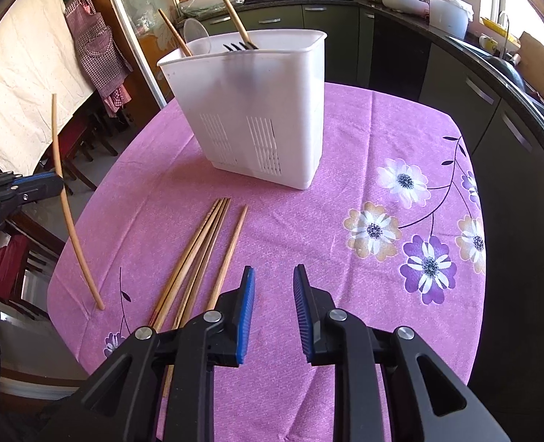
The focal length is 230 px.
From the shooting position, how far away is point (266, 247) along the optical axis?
0.222 metres

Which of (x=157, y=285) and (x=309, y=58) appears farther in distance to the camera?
(x=157, y=285)

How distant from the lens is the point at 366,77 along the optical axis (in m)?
1.267

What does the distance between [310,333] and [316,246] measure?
0.141 meters

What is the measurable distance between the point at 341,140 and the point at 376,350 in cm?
27.0

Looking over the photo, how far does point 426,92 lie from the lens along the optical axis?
64.7cm

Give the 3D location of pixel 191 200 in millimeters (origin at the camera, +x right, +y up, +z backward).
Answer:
(-99, 26, -265)

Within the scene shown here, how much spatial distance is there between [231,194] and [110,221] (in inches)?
7.73

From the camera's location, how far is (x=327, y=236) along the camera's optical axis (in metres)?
0.217

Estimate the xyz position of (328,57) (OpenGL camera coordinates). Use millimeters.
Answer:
(428, 1227, -1330)

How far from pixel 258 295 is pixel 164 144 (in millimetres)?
296

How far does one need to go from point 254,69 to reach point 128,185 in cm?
28.1

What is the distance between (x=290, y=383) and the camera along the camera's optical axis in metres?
0.155

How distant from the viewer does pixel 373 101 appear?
1.052 ft

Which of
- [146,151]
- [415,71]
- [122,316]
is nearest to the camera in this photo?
[122,316]

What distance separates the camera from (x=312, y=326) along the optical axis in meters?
0.079

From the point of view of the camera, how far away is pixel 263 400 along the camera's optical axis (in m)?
0.150

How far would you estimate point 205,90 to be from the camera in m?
0.163

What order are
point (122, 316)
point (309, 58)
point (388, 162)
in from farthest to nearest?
point (388, 162)
point (122, 316)
point (309, 58)

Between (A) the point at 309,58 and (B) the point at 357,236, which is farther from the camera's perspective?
(B) the point at 357,236

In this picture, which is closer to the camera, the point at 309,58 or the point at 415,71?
the point at 309,58

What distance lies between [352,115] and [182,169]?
26.8cm

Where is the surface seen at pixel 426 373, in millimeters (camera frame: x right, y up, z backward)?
(54, -53, -51)
